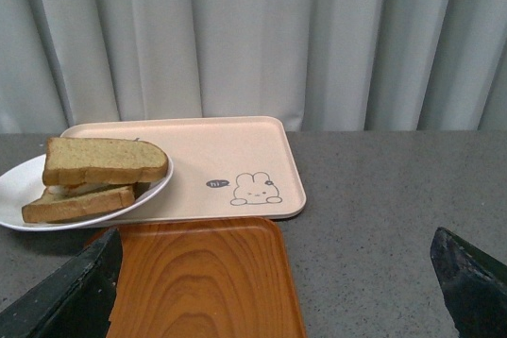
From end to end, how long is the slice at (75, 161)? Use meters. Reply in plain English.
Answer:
Taking its longest dimension, the slice at (75, 161) measures about 0.138 meters.
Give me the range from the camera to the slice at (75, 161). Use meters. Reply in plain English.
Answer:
The estimated depth of the slice at (75, 161) from the camera is 0.434 meters.
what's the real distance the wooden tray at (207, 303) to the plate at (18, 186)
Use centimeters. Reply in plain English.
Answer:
The vector from the wooden tray at (207, 303) to the plate at (18, 186) has a length of 31.2 centimeters.
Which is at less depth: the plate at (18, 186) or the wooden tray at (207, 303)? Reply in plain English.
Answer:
Looking at the plate at (18, 186) and the wooden tray at (207, 303), the camera sits closer to the wooden tray.
